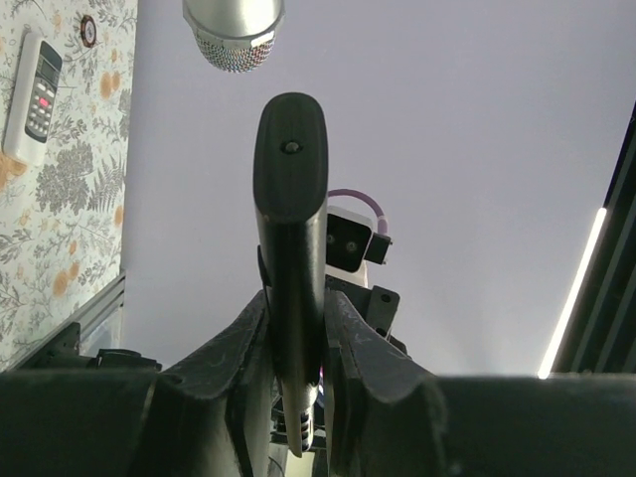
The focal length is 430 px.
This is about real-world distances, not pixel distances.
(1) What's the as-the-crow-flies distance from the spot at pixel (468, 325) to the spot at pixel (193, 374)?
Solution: It's about 93.8 centimeters.
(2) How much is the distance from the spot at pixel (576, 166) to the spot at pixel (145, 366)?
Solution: Around 85.7 centimeters, point to point.
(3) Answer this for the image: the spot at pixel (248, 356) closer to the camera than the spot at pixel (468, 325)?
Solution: Yes.
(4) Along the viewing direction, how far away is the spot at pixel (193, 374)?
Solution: About 7.2 centimeters from the camera.
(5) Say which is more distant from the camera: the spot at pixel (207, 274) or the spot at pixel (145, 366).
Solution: My answer is the spot at pixel (207, 274).
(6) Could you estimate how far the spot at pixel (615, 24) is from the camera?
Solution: Roughly 79.7 centimeters.
